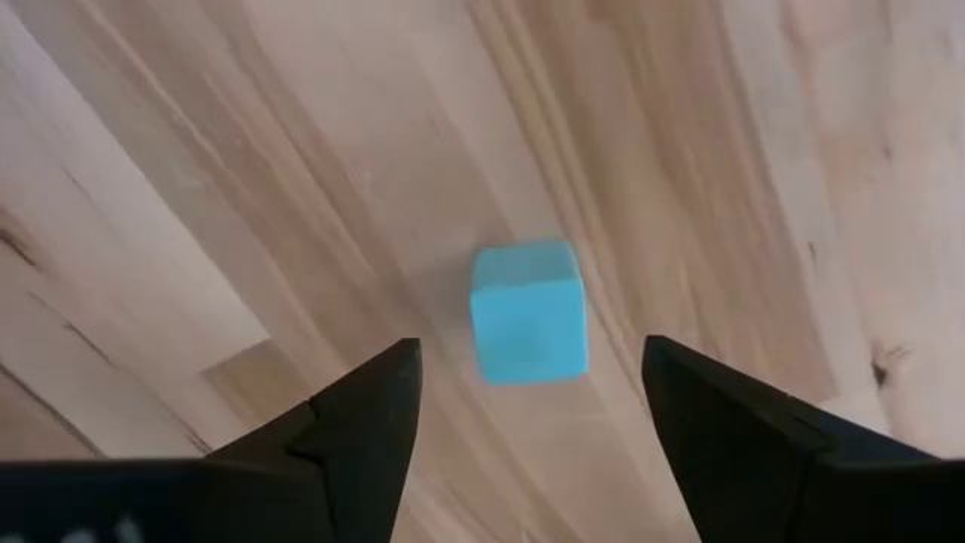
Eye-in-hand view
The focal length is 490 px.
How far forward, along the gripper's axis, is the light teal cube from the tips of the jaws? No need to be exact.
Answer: ~2 centimetres.
